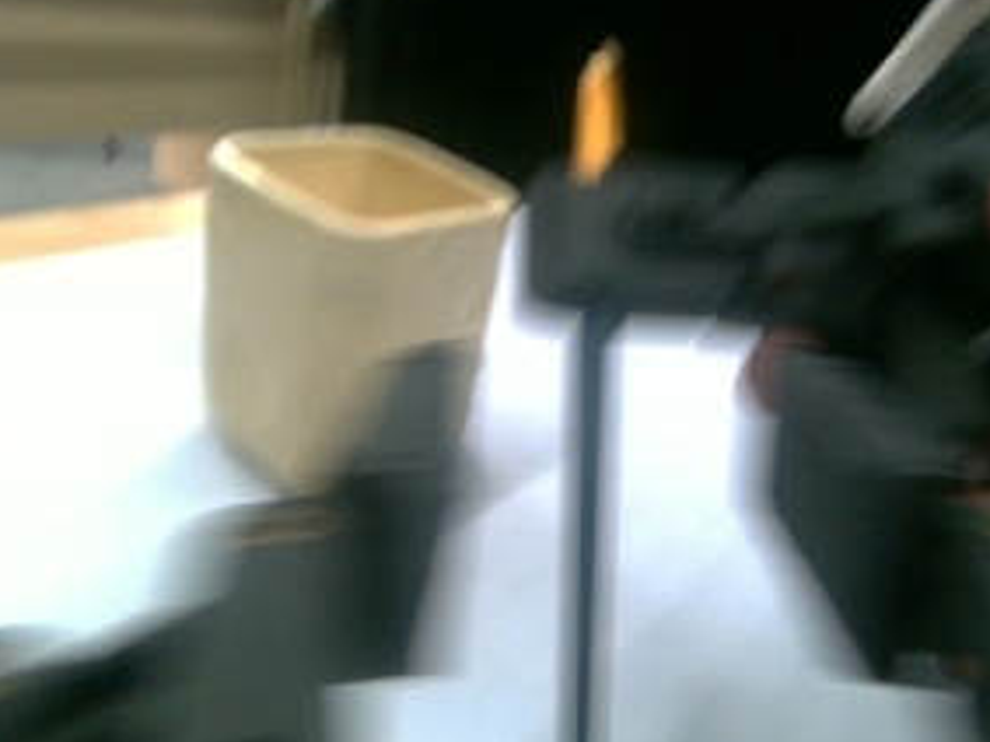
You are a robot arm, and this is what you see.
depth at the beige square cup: 22.1 centimetres.
